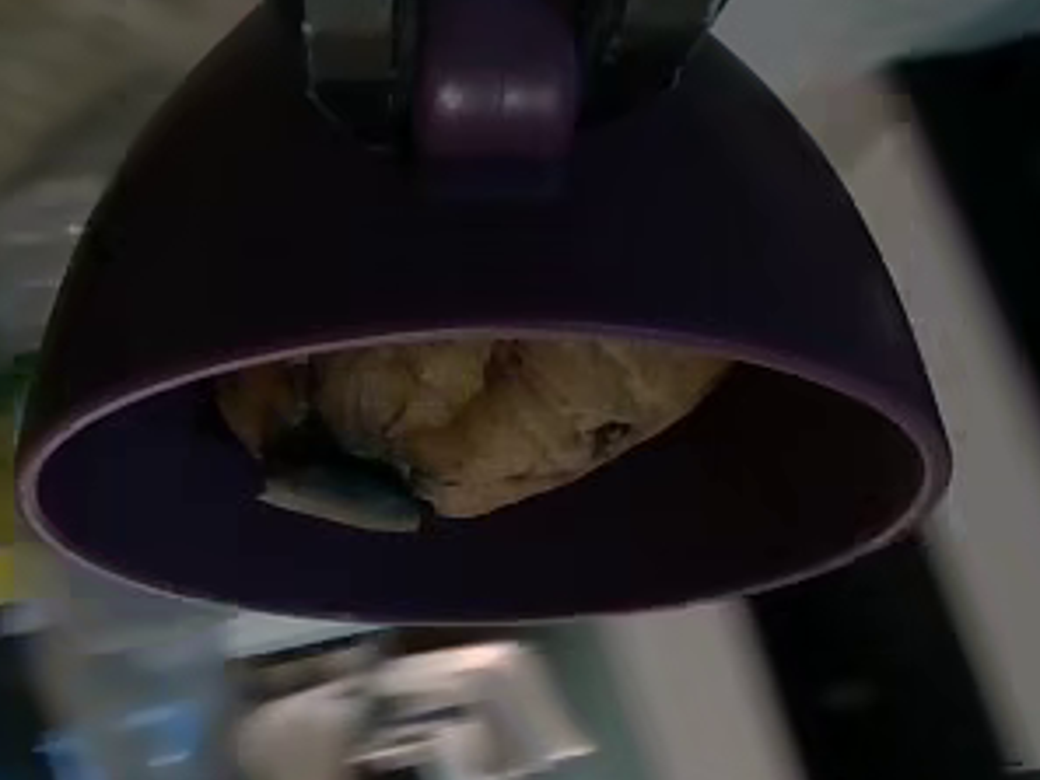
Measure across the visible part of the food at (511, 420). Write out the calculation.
Actual size ≈ 5.4 cm
Opposite edges: (253, 453), (701, 397)
Apparent size = √((701 − 253)² + (453 − 397)²) = 451 px
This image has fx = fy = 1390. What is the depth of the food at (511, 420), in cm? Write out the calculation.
Distance = focal length × actual size / apparent size = 1390 × 5.4 / 451 = 16.6 cm
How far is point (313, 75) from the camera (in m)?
0.09
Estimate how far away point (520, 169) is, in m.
0.09
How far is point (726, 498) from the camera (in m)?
0.17
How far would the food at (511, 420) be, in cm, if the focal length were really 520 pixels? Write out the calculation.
Distance = focal length × actual size / apparent size = 520 × 5.4 / 451 = 6.2 cm
